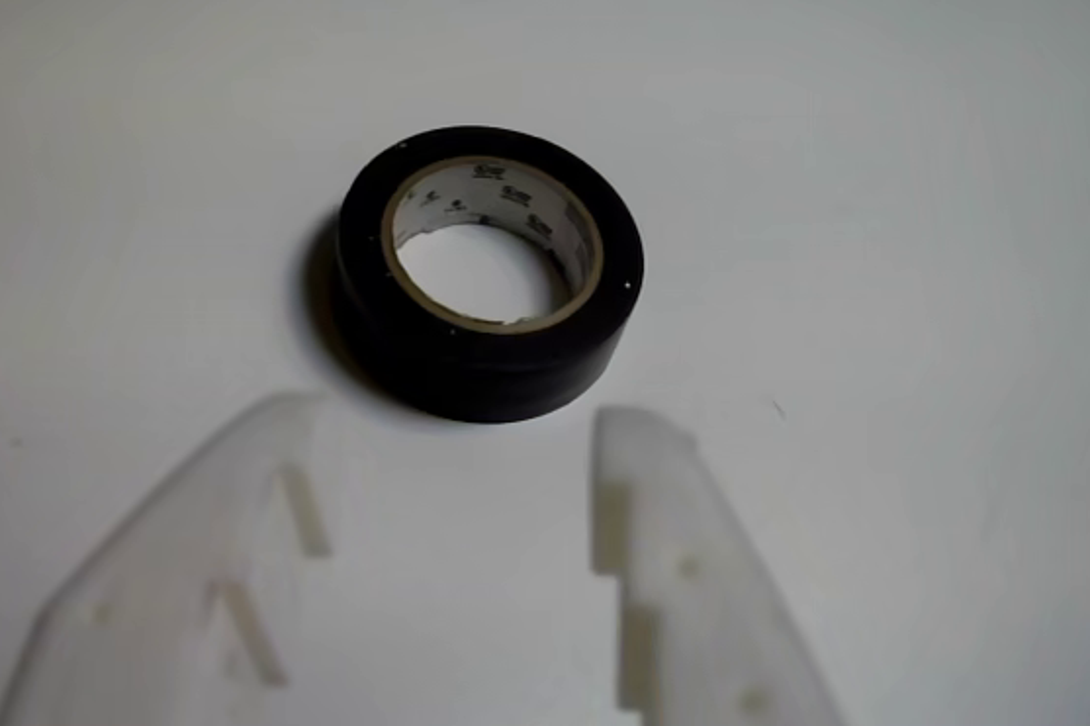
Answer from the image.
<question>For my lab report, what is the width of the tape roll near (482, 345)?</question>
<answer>147 mm</answer>
